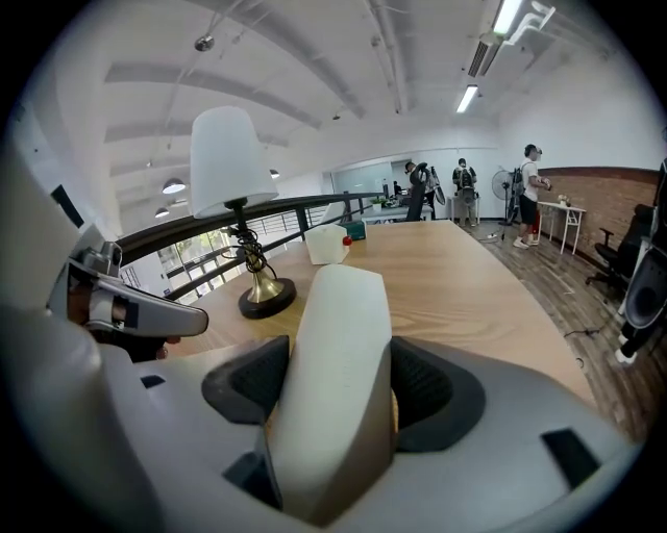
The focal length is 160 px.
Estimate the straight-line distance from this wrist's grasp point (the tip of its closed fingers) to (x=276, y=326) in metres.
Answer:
0.188

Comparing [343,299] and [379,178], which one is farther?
[379,178]

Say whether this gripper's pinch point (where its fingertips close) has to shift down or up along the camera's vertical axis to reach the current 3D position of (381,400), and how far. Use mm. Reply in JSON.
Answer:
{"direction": "down", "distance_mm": 19}

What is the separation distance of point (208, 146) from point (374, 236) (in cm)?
64.5

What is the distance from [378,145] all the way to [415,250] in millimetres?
5256

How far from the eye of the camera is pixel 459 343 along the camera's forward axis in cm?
15.5

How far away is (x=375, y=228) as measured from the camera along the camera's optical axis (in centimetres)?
87.5

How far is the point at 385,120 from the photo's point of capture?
3.696 metres

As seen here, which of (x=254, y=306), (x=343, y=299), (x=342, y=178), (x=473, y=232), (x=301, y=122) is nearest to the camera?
(x=343, y=299)

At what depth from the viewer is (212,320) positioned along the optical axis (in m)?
0.293

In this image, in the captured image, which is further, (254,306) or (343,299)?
(254,306)

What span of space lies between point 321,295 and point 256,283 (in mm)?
256

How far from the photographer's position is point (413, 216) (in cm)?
117.6

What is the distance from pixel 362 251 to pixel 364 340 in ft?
1.548

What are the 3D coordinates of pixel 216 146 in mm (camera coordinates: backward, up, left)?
(-178, 185, 191)

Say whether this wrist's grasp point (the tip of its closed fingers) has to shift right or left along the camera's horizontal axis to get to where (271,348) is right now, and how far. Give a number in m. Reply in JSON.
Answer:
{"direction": "left", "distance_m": 0.027}

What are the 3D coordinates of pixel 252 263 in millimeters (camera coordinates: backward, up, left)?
(-296, -2, 169)

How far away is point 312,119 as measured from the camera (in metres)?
3.761

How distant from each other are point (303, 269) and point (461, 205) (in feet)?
14.914

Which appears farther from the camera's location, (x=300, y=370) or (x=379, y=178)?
(x=379, y=178)

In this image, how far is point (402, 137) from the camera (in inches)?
148.24

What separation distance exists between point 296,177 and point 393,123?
371.7 cm

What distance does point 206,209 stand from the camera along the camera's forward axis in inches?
7.90

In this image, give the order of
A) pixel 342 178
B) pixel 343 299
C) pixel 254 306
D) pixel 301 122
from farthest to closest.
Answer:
pixel 342 178
pixel 301 122
pixel 254 306
pixel 343 299

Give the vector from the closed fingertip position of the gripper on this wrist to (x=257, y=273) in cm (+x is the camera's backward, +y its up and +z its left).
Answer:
(-19.7, 3.2, 15.5)

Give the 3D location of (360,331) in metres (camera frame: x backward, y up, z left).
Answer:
(-0.091, -0.042, -0.014)

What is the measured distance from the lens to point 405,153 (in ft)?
12.987
